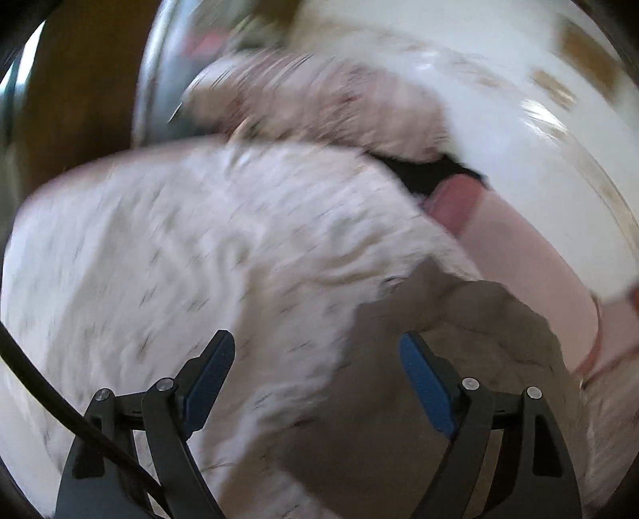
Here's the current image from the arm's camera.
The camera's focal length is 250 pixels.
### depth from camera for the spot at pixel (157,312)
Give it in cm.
21.4 centimetres or so.

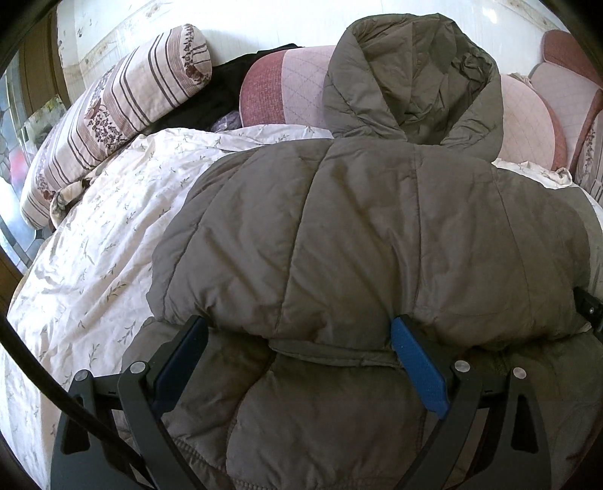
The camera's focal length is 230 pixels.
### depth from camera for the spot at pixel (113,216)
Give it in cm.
30.8 centimetres or so.

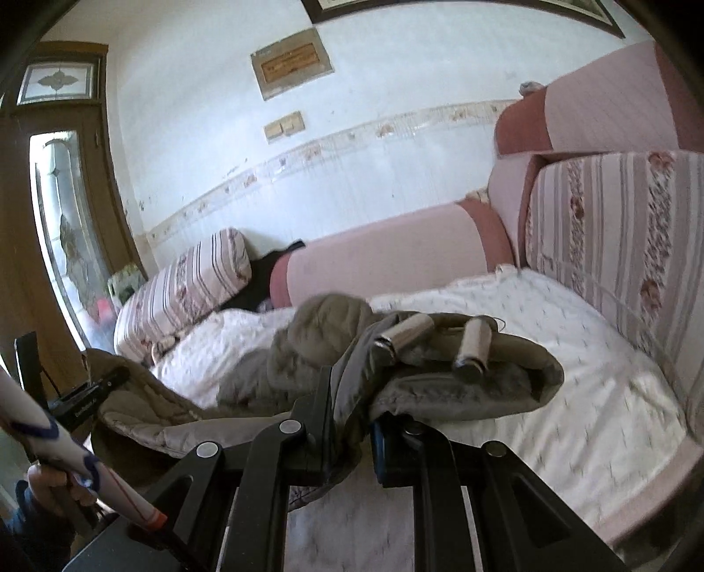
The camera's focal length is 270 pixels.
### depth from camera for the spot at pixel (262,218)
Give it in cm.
111.1 centimetres or so.

